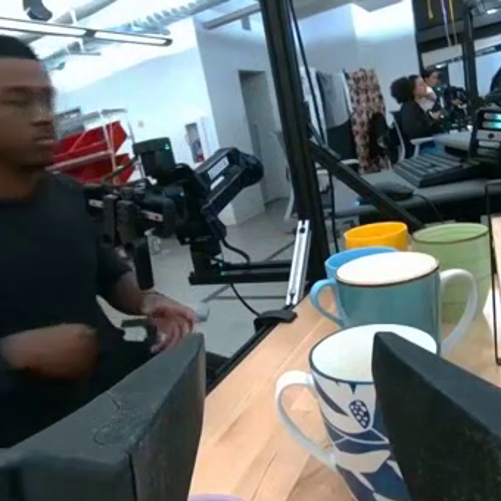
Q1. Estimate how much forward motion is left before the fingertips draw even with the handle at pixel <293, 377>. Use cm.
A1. About 18.4 centimeters.

